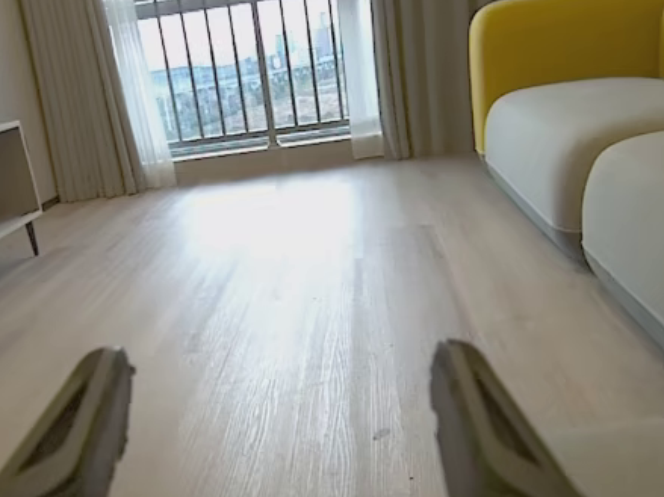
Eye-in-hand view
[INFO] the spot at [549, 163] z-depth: 5.9 ft
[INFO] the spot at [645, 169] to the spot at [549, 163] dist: 1.6 ft
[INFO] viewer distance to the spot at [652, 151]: 4.5 ft
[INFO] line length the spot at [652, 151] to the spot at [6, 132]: 6.5 ft
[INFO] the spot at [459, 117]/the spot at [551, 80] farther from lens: the spot at [459, 117]
